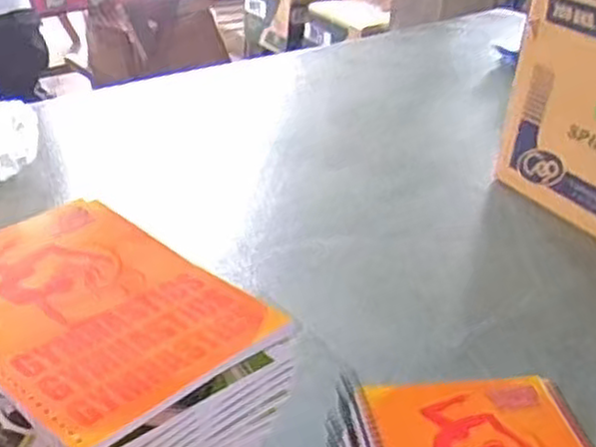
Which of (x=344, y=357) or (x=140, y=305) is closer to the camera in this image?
(x=140, y=305)

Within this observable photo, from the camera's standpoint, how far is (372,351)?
2.479ft

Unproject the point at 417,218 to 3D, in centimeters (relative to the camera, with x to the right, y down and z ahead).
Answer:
(17.1, -0.6, 108.5)

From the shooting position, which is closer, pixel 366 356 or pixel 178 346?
pixel 178 346

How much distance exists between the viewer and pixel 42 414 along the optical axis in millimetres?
331

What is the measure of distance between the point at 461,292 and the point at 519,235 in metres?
0.183

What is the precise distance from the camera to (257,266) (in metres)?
0.890

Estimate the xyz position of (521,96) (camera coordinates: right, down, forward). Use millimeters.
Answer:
(304, -172, 1055)

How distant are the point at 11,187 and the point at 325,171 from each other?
18.76 inches

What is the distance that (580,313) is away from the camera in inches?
32.89

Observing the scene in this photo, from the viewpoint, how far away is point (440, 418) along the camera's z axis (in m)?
0.542

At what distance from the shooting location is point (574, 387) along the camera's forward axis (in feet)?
2.402

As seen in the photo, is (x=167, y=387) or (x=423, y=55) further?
(x=423, y=55)

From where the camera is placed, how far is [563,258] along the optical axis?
37.68 inches

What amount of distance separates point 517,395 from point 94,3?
6.719 ft

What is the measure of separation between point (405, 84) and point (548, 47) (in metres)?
0.670

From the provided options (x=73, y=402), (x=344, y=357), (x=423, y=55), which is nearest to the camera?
(x=73, y=402)

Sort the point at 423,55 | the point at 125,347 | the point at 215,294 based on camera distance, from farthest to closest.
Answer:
the point at 423,55, the point at 215,294, the point at 125,347

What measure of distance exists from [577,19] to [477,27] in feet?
2.503

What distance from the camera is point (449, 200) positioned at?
113.2 cm

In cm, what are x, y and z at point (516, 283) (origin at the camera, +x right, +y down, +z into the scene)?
(25.4, 7.2, 88.2)

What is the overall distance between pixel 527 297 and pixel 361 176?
41.7 centimetres

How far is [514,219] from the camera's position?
1052mm
